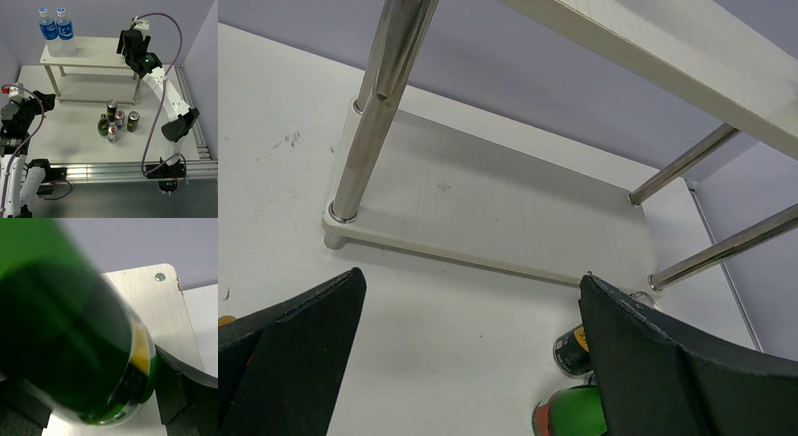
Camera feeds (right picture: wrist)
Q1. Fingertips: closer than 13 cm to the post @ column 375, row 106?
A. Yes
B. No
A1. B

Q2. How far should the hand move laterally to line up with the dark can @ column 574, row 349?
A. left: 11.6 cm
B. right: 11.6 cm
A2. B

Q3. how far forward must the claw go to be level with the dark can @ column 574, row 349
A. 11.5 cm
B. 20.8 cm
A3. A

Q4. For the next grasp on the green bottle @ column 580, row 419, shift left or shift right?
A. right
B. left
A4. A

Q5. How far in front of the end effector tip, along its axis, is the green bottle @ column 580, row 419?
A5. 2.3 cm.

